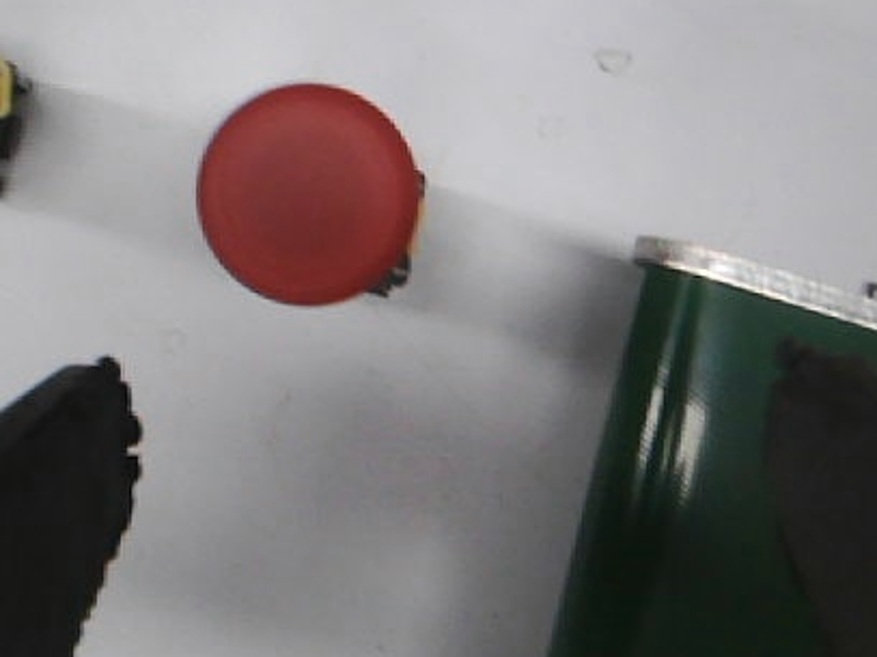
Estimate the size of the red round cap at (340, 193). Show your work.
Physical span ≈ 3.8 cm
Edges: (199, 193), (419, 193)
Apparent span = 419 − 199 = 220 px
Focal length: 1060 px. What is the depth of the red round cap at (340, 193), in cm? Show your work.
Depth = focal length × physical span / apparent span = 1060 × 3.8 / 220 = 18.3 cm
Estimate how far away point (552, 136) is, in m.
0.265
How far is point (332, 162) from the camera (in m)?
0.185
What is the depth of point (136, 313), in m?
0.252
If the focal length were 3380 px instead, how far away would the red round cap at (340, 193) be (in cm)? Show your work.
Depth = focal length × physical span / apparent span = 3380 × 3.8 / 220 = 58.4 cm
